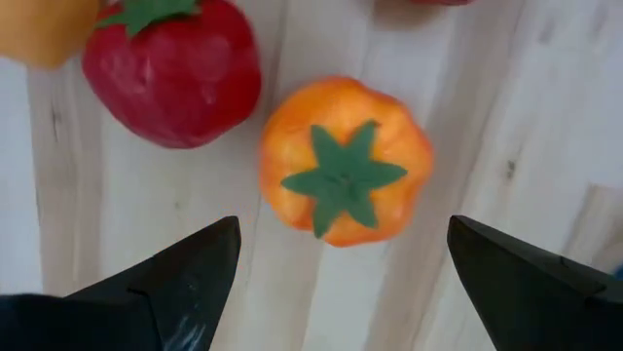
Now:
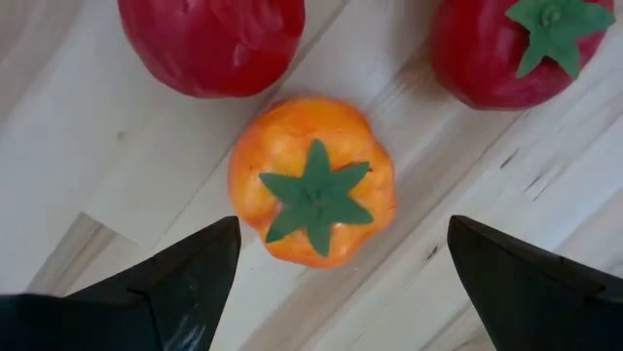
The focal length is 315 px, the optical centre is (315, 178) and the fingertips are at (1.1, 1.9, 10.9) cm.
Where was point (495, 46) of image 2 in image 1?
out of view
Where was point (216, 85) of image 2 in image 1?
[207, 127]
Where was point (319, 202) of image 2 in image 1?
[347, 179]
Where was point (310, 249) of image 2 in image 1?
[359, 226]
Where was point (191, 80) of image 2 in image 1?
[185, 134]
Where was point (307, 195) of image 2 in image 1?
[332, 179]
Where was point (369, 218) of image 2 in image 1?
[402, 171]
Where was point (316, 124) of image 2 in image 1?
[308, 111]
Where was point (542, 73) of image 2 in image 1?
out of view
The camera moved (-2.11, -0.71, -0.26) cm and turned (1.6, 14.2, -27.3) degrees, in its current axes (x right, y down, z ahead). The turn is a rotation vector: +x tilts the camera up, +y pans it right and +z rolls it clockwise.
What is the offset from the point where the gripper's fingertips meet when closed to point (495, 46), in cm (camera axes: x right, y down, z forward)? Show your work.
In image 1: out of view, so can't triangulate
Estimated depth ≈ 11.7 cm
Right of the camera = (x - centre x) × depth / focal length = (495 - 315) × 11.7 / 315 = 6.7 cm
Down from the camera = (y - centre y) × depth / focal length = (46 - 178) × 11.7 / 315 = -4.9 cm
From the fingertips = (right, down, depth) - fingertips = (6.7, -4.9, 11.7) - (1.1, 1.9, 10.9) = (5.6, -6.8, 0.8) cm
Between the fingers? no
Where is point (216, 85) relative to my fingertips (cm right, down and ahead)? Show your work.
In image 1: (207, 127)
Lens distortion: small
Corrected for the turn = (207, 127) rotated by (-1.6, -14.2, 27.3) degrees = (153, 62)
Disparity in x = 153 - 216 = -63 px
Pixels from centre = 153 - 315 = -162 px
Depth = (focal length × move right - pixels from centre × move ahead) / disparity = (315 × (-2.11) - (-162) × (-0.26)) / (-63) = (-664.65 - 42.12) / (-63) = -706.77 / (-63) = 11.2 cm
Right of the camera = (x - centre x) × depth / focal length = (216 - 315) × 11.2 / 315 = -3.5 cm
Down from the camera = (y - centre y) × depth / focal length = (85 - 178) × 11.2 / 315 = -3.3 cm
From the fingertips = (right, down, depth) - fingertips = (-3.5, -3.3, 11.2) - (1.1, 1.9, 10.9) = (-4.6, -5.2, 0.3) cm
Between the fingers? no
